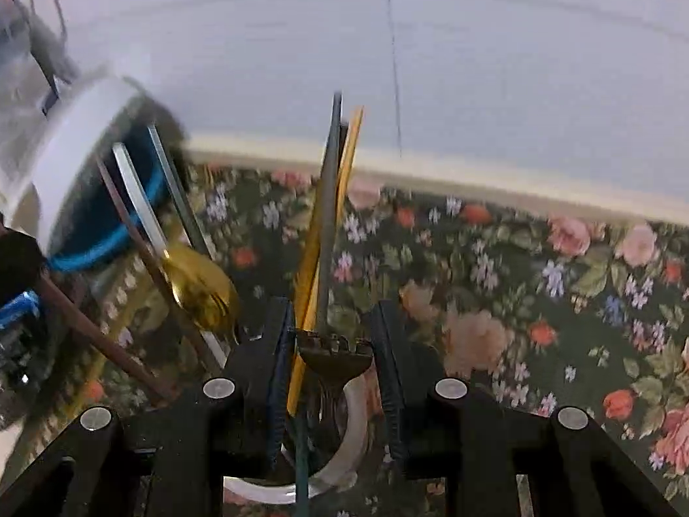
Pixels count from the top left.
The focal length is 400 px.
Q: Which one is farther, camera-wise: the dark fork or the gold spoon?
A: gold spoon
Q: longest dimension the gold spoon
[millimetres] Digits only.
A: 52
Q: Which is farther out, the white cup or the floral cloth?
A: floral cloth
